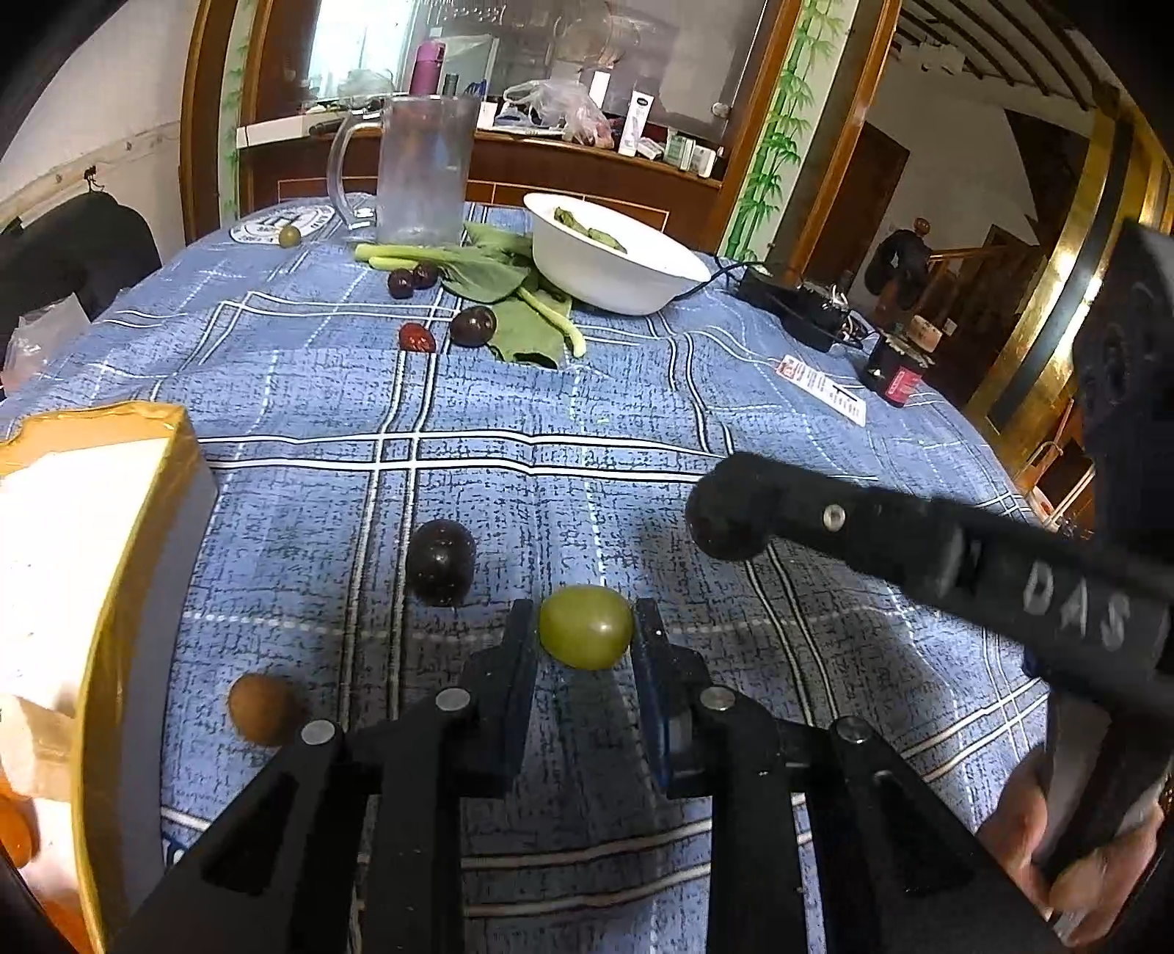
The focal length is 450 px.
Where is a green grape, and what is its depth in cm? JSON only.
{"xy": [585, 626], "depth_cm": 11.3}
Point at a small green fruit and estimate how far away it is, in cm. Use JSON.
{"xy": [288, 235], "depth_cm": 31.2}
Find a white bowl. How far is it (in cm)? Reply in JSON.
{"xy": [613, 261], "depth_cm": 25.9}
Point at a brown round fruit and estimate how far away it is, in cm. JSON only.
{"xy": [261, 709], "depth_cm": 8.5}
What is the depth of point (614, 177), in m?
0.813
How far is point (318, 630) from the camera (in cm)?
12.1
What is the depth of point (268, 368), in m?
0.178
